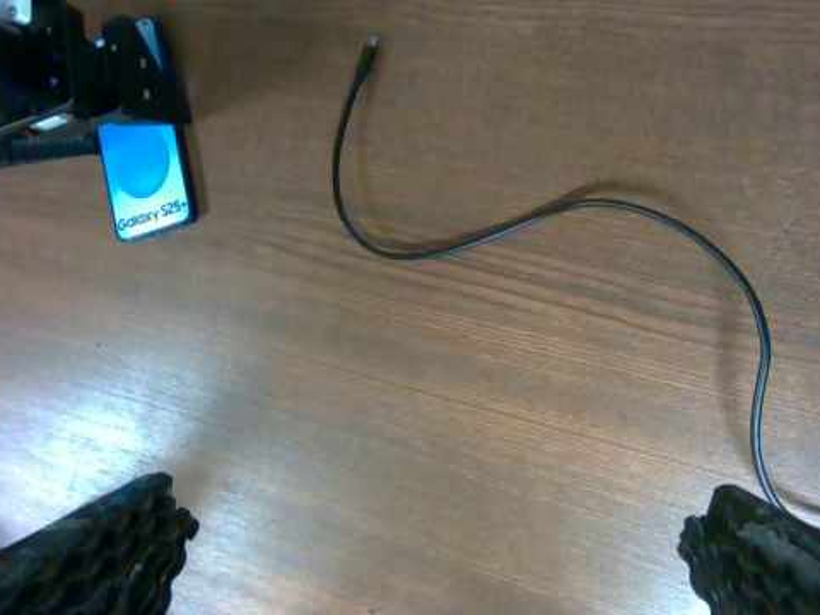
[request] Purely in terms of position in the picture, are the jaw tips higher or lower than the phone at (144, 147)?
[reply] lower
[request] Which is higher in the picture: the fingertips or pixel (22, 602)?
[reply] the fingertips
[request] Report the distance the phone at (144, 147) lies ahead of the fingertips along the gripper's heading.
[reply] 13.7 inches
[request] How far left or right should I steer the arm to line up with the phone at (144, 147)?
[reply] 8.9 inches to the left
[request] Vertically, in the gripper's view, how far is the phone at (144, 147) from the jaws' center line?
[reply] 0.3 inches up
